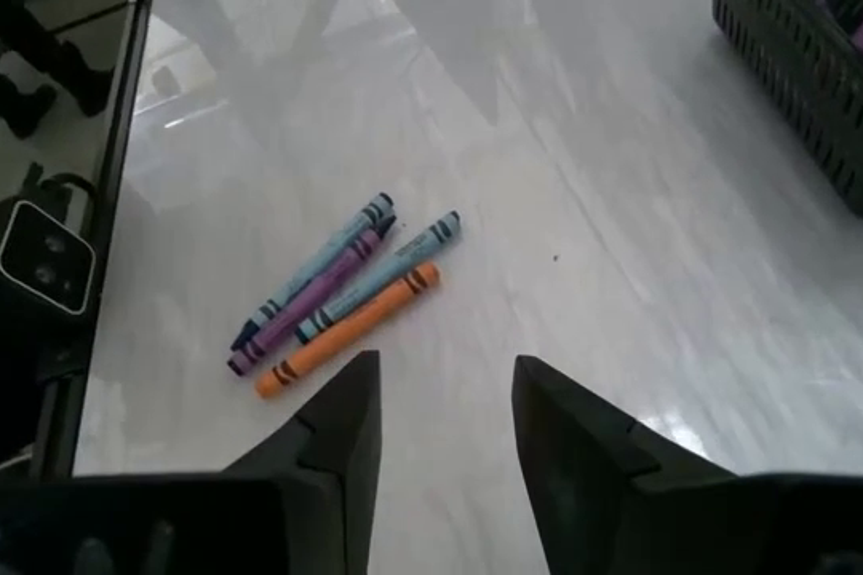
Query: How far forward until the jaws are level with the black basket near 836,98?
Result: That'd be 89 mm.
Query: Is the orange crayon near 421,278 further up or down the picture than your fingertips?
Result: In the picture, the orange crayon near 421,278 appears further up.
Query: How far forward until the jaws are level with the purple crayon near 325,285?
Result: That'd be 106 mm.
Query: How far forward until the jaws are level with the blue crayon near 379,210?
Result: That'd be 129 mm.
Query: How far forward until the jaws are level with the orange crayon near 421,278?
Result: That'd be 97 mm.
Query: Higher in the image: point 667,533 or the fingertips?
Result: In the image, the fingertips appear higher than point 667,533.
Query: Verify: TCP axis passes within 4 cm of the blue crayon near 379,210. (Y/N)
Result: Y
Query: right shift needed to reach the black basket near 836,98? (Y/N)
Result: Y
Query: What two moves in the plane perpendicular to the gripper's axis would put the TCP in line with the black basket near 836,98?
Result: Go 137 mm right and 56 mm up.
